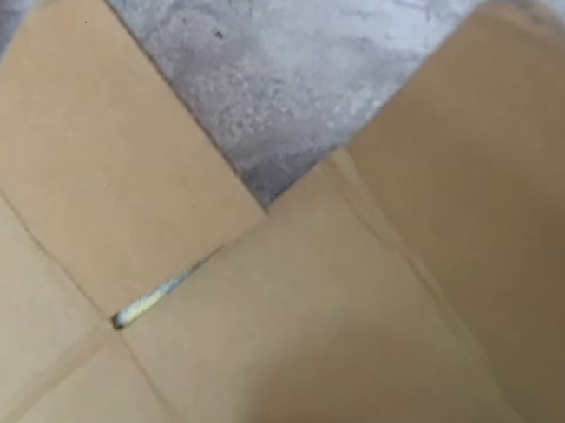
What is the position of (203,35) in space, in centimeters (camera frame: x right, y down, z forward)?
(-1.6, -3.3, 11.5)

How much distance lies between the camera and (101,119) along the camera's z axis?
0.11 meters

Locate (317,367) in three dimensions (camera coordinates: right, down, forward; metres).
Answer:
(0.005, 0.025, 0.104)

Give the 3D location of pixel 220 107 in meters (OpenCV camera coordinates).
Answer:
(-0.013, -0.020, 0.115)

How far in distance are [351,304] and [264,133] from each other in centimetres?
3.5

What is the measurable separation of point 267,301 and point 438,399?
0.03 meters

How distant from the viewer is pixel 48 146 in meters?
0.11

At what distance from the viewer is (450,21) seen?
109 mm

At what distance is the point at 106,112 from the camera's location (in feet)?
0.35

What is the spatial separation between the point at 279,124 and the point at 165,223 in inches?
1.14

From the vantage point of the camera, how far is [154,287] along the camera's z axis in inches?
4.13

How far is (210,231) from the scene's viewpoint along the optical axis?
0.10 m

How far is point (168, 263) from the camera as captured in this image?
104 millimetres

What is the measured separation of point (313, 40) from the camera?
0.11 m

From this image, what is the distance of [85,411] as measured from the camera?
0.11 meters
